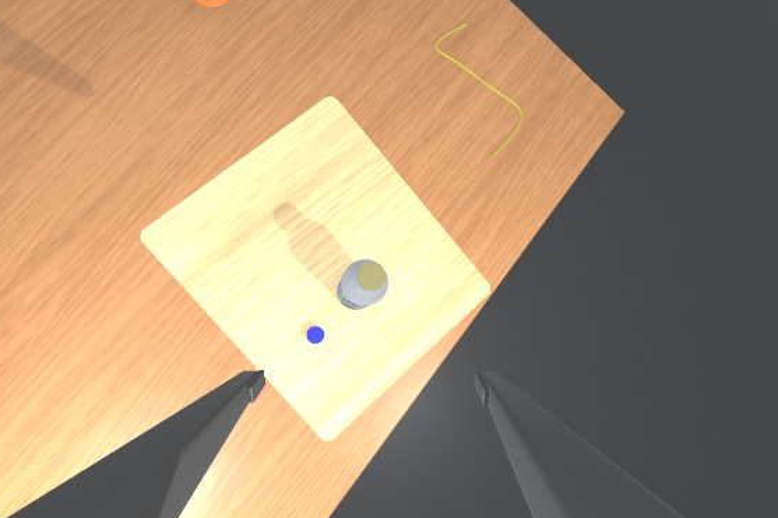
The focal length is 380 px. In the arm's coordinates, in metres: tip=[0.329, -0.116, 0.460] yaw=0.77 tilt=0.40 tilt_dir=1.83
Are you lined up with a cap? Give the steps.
Cap: pixel (314, 334)
Spot straight below the gripper: (331, 342)
Offset right in the image ≈ -0.024 m
Offset up in the image ≈ 0.013 m
Image right, in the arm's axes = (cos(yaw), sin(yaw)) = (cos(0.77), sin(0.77)) = (0.718, 0.696)
Image up, in the arm's axes = (-sin(yaw), cos(yaw)) = (-0.696, 0.718)
Move = offset right × image right + offset up × image up = -0.024 × (0.718, 0.696) + 0.013 × (-0.696, 0.718) = (-0.026, -0.007) m
New position = tip + move = (0.329, -0.116) + (-0.026, -0.007) = (0.303, -0.123) m
Length of the move = √((-0.026)² + (-0.007)²) = 0.027 m
Lined up (within 0.02 m)? 0.027 ≥ 0.02, so no
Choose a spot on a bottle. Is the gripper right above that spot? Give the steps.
Bottle: pixel (366, 279)
Spot straight below the gripper: (331, 342)
Offset right in the image ≈ 0.030 m
Offset up in the image ≈ 0.073 m
Image right, in the arm's axes = (cos(yaw), sin(yaw)) = (cos(0.77), sin(0.77)) = (0.718, 0.696)
Image up, in the arm's axes = (-sin(yaw), cos(yaw)) = (-0.696, 0.718)
Move = offset right × image right + offset up × image up = 0.030 × (0.718, 0.696) + 0.073 × (-0.696, 0.718) = (-0.029, 0.073) m
New position = tip + move = (0.329, -0.116) + (-0.029, 0.073) = (0.300, -0.043) m
Length of the move = √((-0.029)² + 0.073²) = 0.079 m
Lined up (within 0.02 m)? 0.079 ≥ 0.02, so no
